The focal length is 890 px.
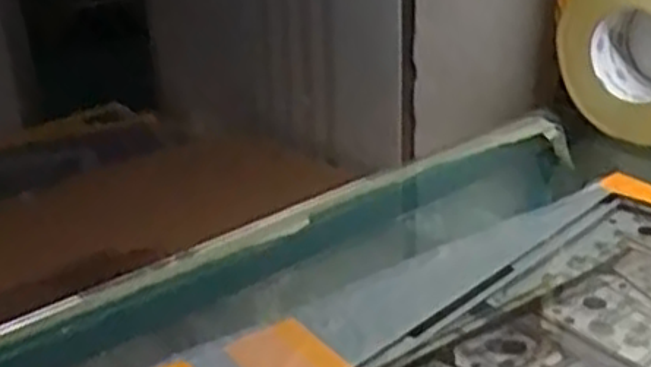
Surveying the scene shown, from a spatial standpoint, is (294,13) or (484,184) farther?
(294,13)

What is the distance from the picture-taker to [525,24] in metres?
0.93

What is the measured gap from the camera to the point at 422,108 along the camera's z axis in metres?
1.06

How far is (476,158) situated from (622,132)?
0.390 ft

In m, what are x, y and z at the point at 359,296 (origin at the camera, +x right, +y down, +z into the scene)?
(0.019, 0.065, 0.513)

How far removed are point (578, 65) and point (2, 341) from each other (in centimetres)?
48.7

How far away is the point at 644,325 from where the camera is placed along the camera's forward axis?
1.568ft

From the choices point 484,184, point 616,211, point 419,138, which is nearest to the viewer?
point 616,211

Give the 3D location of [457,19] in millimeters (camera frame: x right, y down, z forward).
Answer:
(146, -182, 982)

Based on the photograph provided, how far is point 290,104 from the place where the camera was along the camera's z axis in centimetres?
130.6

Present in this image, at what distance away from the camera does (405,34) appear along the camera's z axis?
1.04 m

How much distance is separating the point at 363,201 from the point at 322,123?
63.7cm

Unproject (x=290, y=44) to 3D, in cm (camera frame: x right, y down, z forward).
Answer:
(-5.0, -20.0, 128.1)

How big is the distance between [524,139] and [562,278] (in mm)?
244

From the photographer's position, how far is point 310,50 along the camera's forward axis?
1264 mm

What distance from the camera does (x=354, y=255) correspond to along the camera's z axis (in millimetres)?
689

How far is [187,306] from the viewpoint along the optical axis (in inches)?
23.12

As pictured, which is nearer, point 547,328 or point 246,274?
point 547,328

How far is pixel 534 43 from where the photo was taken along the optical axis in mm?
934

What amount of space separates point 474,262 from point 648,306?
105 millimetres

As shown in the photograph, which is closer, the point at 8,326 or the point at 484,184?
the point at 8,326

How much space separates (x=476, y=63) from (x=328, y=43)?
1.014ft

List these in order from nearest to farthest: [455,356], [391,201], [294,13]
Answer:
[455,356] → [391,201] → [294,13]
